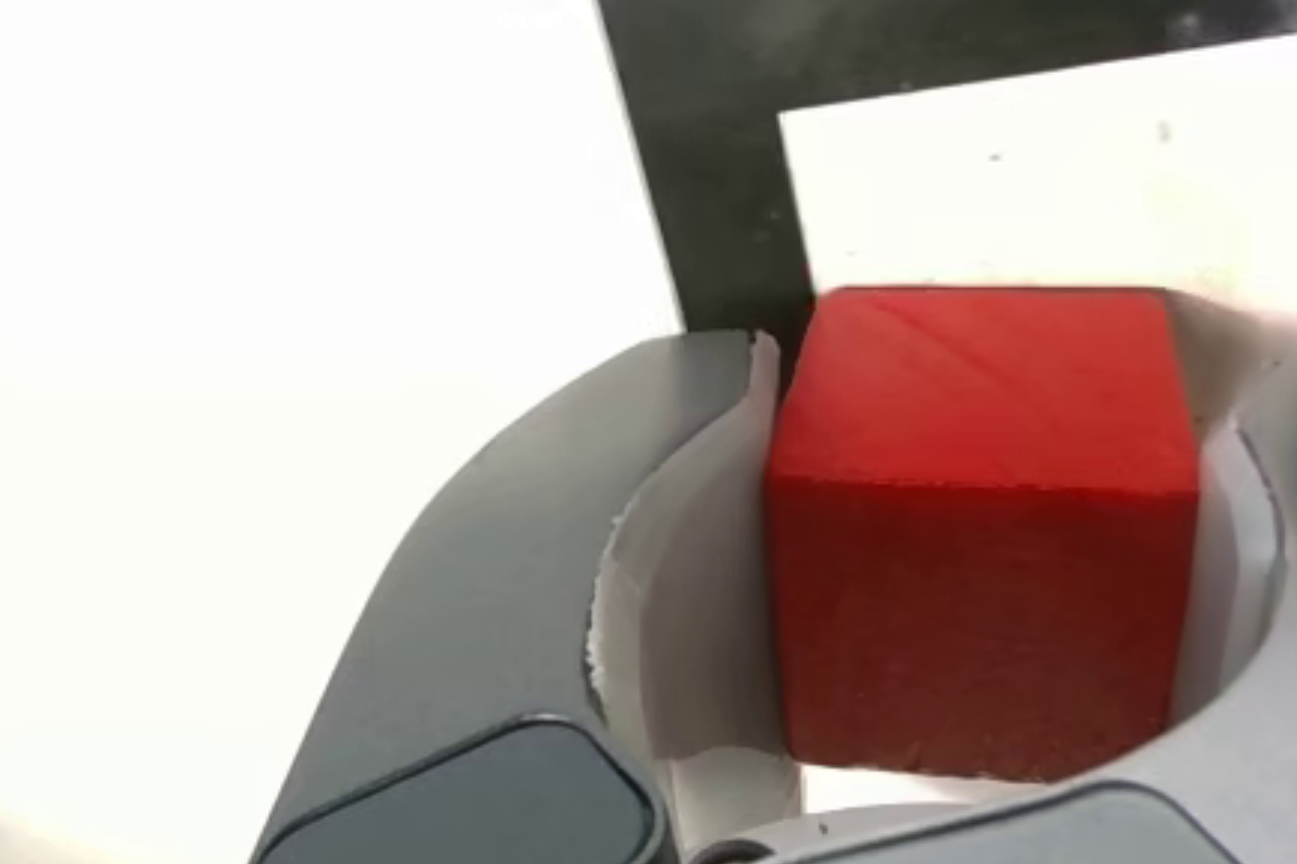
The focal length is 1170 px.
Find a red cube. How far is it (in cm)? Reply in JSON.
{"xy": [978, 482], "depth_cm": 10.5}
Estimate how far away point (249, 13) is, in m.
0.135
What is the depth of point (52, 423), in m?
0.177
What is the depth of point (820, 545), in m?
0.111
